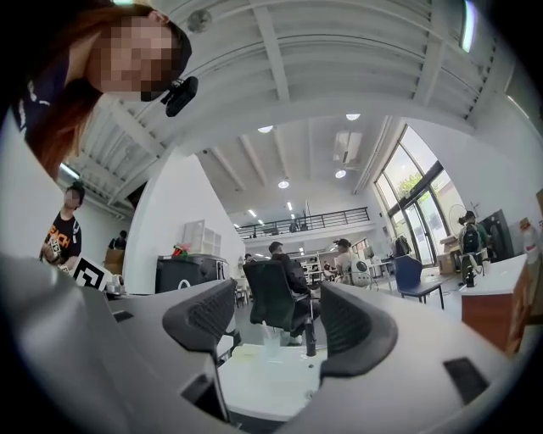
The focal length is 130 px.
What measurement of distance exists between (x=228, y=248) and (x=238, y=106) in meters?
3.77

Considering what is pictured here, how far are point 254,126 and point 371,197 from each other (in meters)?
7.31

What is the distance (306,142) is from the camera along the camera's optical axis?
18.107 ft

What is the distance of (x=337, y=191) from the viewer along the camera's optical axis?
294.59 inches

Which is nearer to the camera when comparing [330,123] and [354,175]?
[330,123]

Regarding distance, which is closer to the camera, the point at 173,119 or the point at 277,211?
the point at 173,119

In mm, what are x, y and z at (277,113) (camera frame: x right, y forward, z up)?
(52, 1220, 1189)

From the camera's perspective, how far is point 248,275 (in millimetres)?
1233

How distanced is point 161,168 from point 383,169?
25.573 ft

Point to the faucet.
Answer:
(310, 336)

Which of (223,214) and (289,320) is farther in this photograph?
(223,214)

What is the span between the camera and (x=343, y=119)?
411.1cm

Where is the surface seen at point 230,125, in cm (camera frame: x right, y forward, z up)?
(-51.2, 130.2, 110.1)

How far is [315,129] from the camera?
4.68 metres

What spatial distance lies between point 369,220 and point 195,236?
318.42 inches

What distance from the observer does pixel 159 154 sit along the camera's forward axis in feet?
5.09

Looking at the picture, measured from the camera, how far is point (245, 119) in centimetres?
125.7

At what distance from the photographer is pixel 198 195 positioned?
292.7 centimetres
